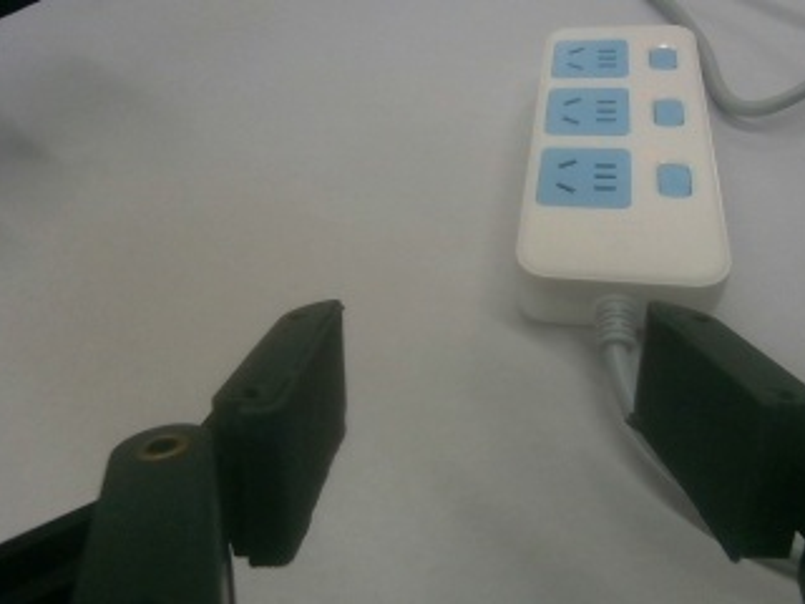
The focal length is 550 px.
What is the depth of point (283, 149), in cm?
29.1
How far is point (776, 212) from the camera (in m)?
0.223
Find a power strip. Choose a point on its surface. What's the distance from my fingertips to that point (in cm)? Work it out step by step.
Where the fingertips would meet: pixel (487, 333), depth ≈ 11.2 cm
Power strip: pixel (620, 169), depth ≈ 20.8 cm
Forward = object depth - fingertip depth = 20.8 - 11.2 = 9.6 cm
Right of the fingertips ≈ 5.8 cm
Down from the fingertips ≈ -5.7 cm
Total distance = √(forward² + right² + down²) = √(9.6² + 5.8² + (-5.7)²) = 12.6 cm
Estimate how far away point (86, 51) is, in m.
0.389
